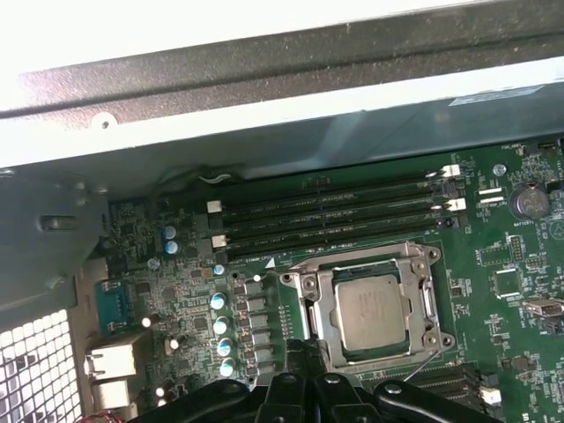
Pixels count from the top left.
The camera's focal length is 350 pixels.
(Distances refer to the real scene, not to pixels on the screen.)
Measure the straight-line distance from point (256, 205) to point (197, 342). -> 3.7 in
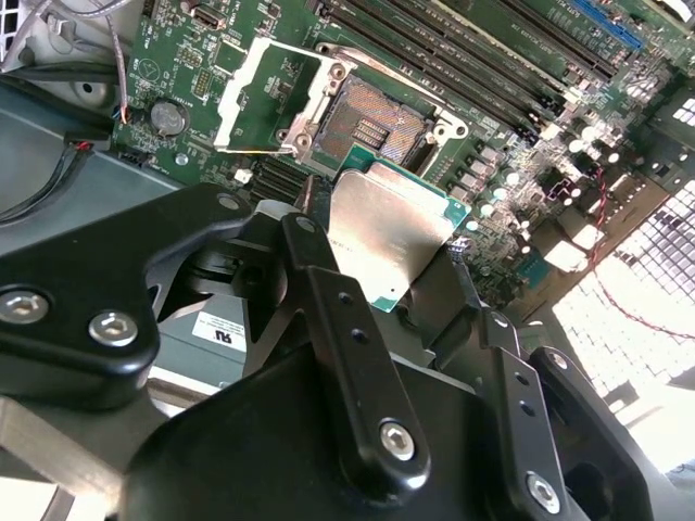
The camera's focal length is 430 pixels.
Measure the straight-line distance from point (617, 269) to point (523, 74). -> 5.4 in
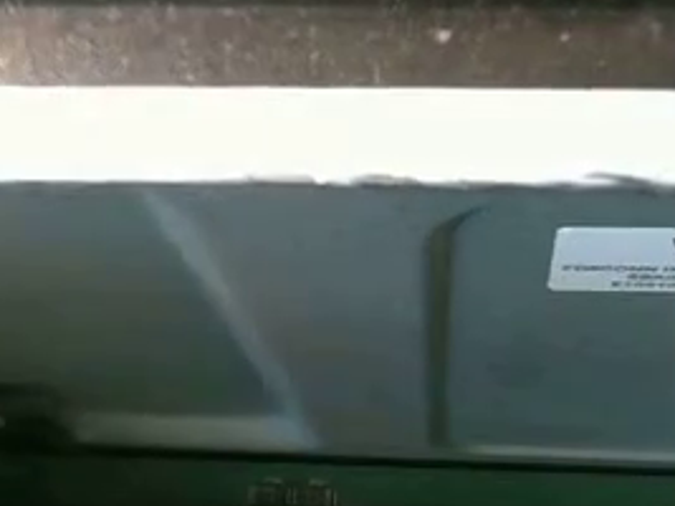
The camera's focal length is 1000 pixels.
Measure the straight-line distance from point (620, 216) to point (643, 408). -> 2.9 in
